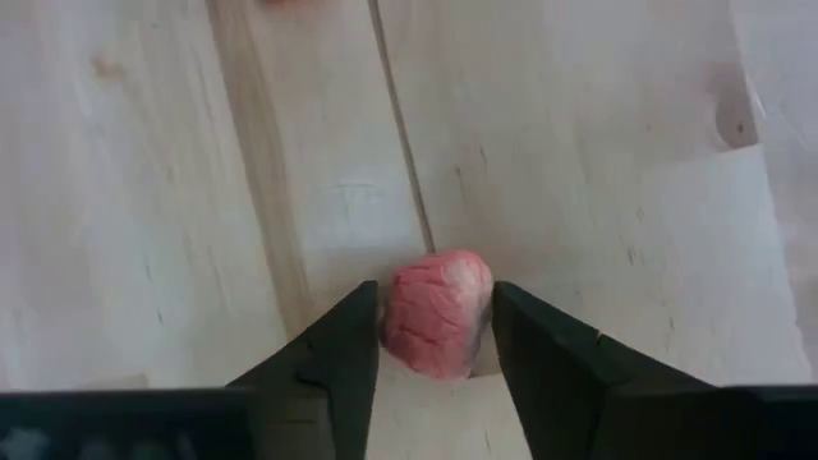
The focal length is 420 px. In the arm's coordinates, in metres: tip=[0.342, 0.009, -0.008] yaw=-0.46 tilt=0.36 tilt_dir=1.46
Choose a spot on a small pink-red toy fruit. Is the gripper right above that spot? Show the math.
Small pink-red toy fruit: pixel (436, 313)
Spot straight below the gripper: (448, 302)
Offset right in the picture ≈ -0.002 m
Offset up in the picture ≈ -0.001 m
Picture right, in the arm's axes = (cos(yaw), sin(yaw)) = (cos(-0.46), sin(-0.46)) = (0.896, -0.444)
Picture up, in the arm's axes = (-sin(yaw), cos(yaw)) = (0.444, 0.896)
Move = offset right × picture right + offset up × picture up = -0.002 × (0.896, -0.444) + (-0.001) × (0.444, 0.896) = (-0.002, 0.000) m
Target = tip + move = (0.342, 0.009) + (-0.002, 0.000) = (0.340, 0.009) m
Length of the move = √((-0.002)² + 0.000²) = 0.002 m
Lined up (within 0.02 m)? 0.002 < 0.02, so yes
